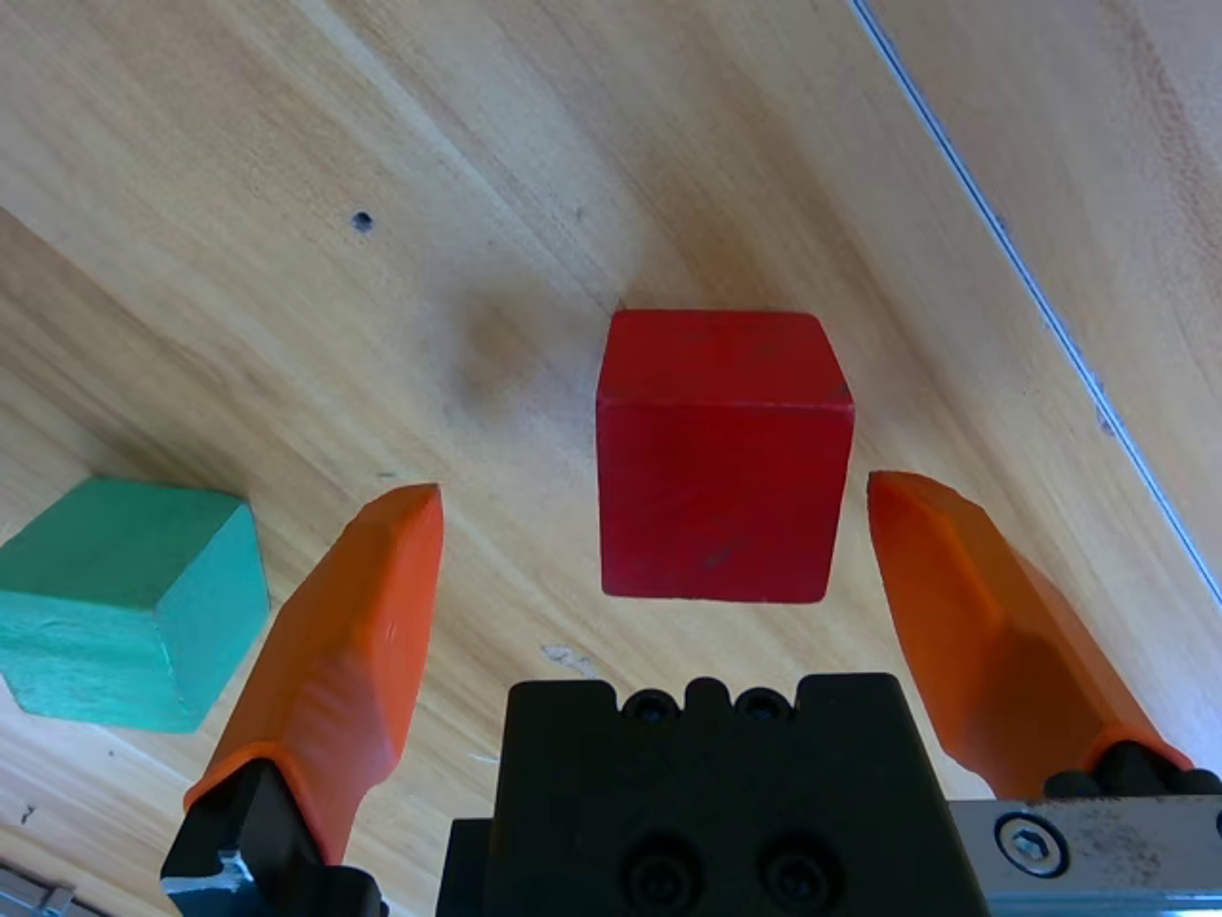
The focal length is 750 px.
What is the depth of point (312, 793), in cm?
8.7
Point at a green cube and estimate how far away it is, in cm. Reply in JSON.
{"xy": [123, 604], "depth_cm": 14.9}
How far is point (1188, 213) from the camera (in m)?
0.131
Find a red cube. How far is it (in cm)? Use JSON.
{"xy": [722, 455], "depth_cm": 11.9}
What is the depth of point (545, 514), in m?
0.178
